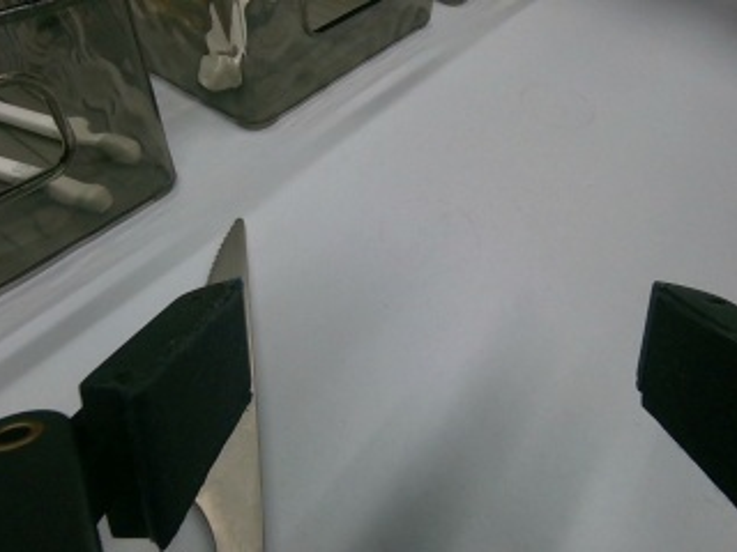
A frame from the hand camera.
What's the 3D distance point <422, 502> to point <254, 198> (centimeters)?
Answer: 13.0 cm
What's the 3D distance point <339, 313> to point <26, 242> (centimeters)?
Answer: 10.3 cm
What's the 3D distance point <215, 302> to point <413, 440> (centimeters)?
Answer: 8.7 cm
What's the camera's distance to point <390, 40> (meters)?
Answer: 0.272 m
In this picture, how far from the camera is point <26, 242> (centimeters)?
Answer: 16.7 cm
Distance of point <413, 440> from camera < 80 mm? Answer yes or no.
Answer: no
